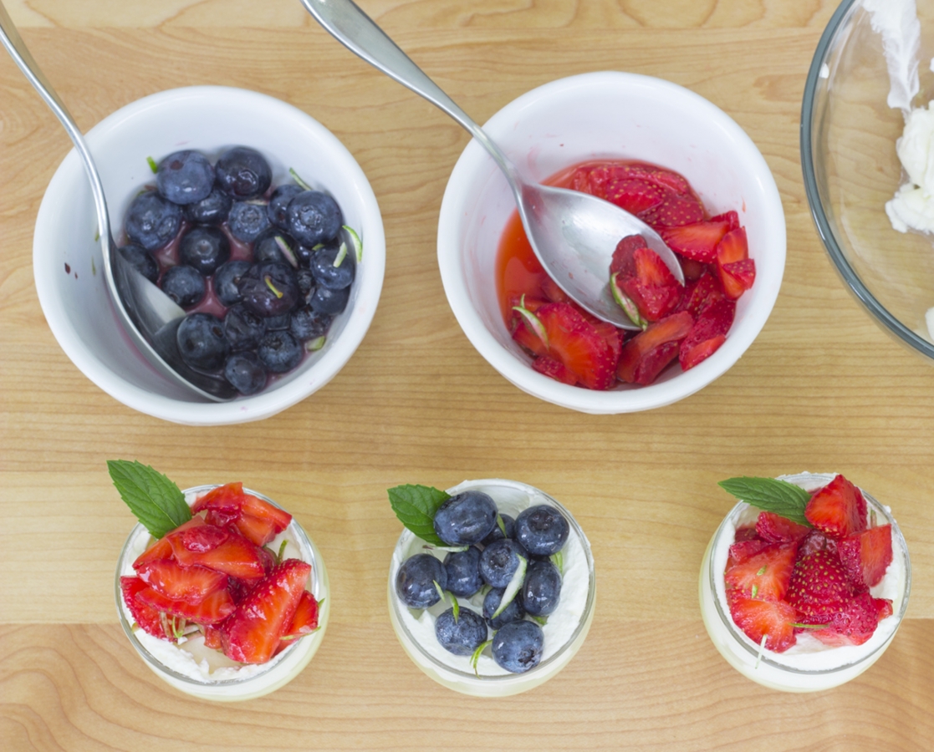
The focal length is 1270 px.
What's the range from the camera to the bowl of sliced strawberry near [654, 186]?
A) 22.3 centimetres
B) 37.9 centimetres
B)
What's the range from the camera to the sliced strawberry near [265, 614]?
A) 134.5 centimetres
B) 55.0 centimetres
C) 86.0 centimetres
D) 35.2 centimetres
D)
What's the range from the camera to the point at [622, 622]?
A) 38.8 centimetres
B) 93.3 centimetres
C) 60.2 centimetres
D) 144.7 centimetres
A)
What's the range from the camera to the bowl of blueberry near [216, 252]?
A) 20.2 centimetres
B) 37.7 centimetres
B)
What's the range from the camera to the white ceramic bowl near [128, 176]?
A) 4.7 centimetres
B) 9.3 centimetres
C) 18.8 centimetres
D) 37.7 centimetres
D)
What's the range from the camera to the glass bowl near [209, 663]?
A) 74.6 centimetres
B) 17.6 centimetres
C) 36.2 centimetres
C)
